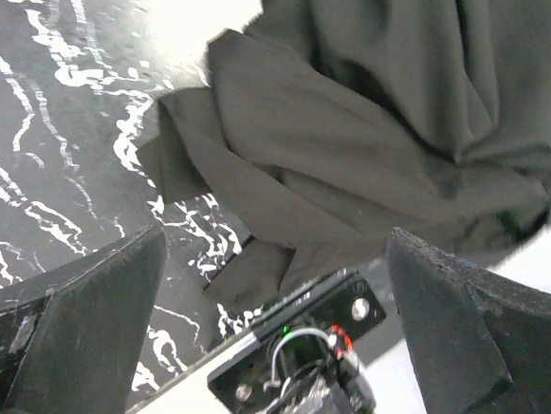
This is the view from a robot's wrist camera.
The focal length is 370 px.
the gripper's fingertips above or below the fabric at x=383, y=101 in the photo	Below.
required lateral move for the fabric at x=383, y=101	Right.
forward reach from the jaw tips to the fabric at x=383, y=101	127 mm.
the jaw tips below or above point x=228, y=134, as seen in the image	Below.
